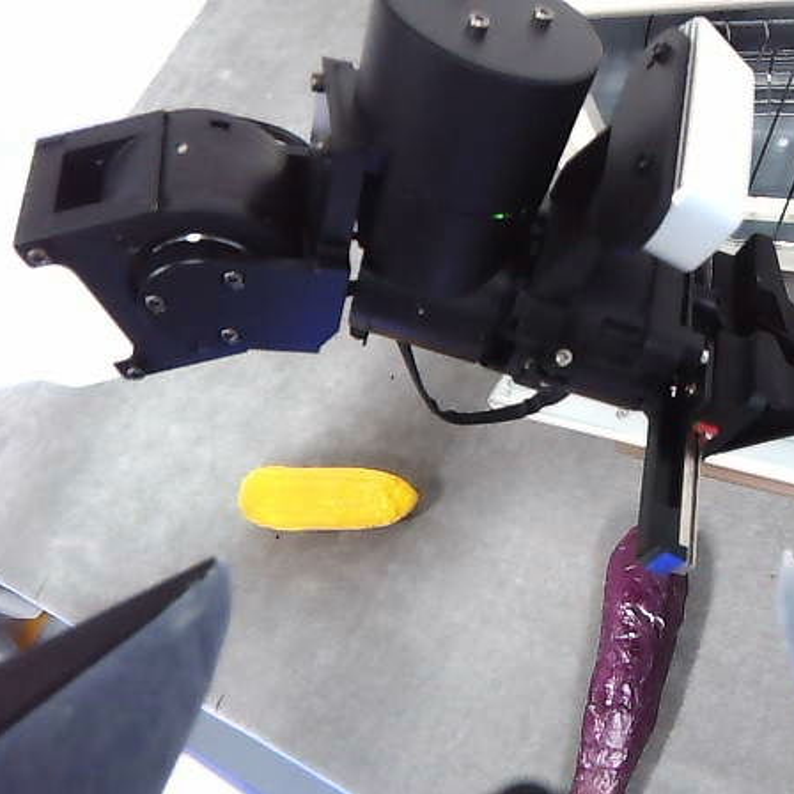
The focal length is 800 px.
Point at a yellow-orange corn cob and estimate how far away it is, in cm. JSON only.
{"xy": [328, 498], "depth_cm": 51.0}
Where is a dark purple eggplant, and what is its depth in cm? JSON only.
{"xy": [635, 677], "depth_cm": 38.8}
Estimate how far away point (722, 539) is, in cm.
43.9
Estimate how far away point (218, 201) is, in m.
0.204
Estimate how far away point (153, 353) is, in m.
0.238
